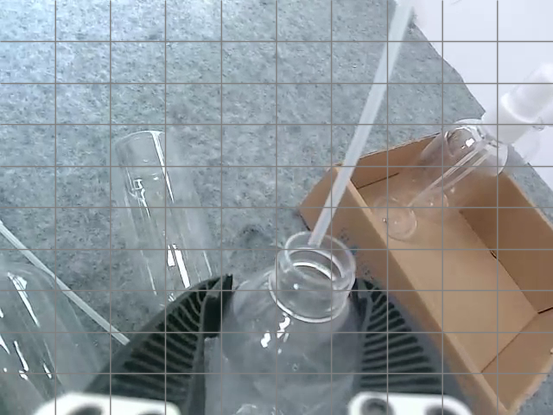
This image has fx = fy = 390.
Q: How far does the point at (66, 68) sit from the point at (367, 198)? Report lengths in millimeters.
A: 229
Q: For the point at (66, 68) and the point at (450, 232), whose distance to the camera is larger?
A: point at (450, 232)
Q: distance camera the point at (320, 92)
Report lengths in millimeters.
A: 352
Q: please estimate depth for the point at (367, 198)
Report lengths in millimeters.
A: 301
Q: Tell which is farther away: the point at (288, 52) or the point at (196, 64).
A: point at (288, 52)
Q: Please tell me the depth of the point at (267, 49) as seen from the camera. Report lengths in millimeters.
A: 355
